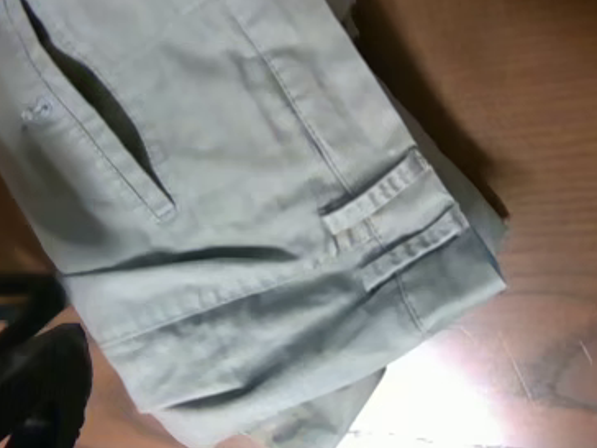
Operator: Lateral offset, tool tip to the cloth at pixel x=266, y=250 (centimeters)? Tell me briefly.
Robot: Estimate: 3.7cm to the left.
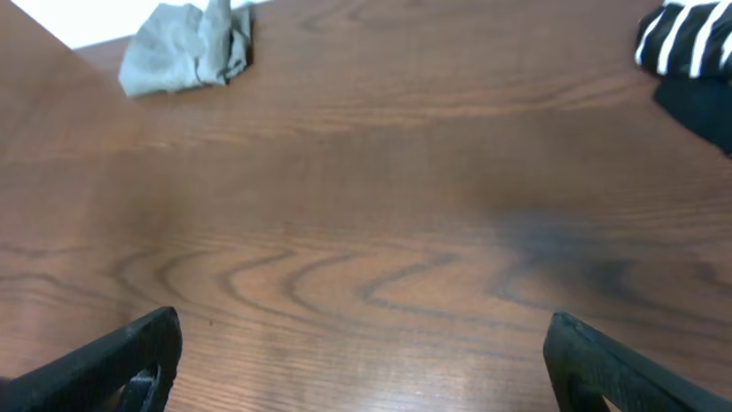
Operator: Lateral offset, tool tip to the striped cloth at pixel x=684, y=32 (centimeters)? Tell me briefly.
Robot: Estimate: 29.9cm to the right.
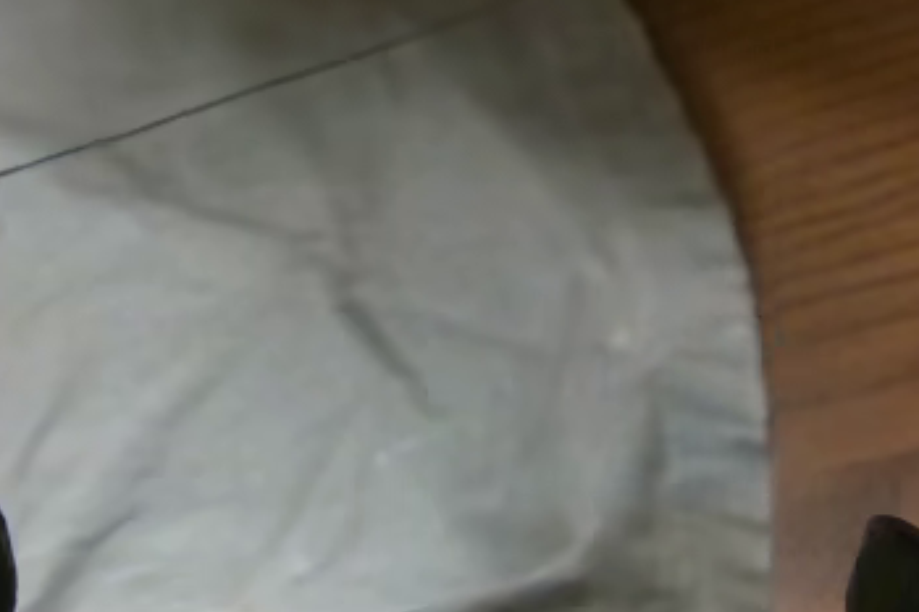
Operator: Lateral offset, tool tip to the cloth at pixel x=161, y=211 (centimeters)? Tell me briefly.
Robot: Estimate: 6.1cm to the left.
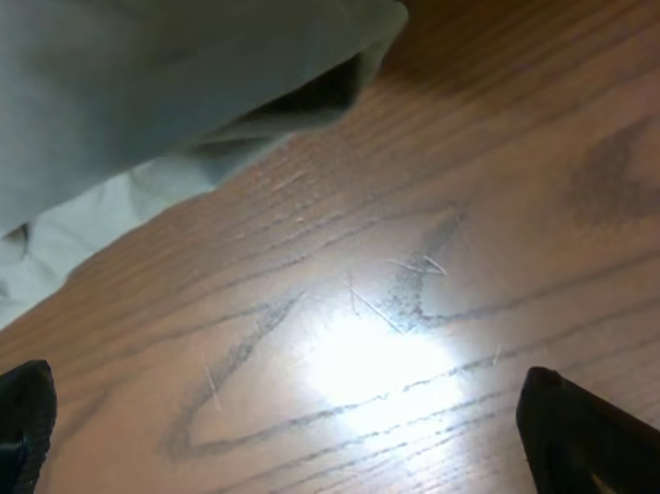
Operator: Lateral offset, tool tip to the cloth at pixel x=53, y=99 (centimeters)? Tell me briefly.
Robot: Estimate: 6.8cm to the left.
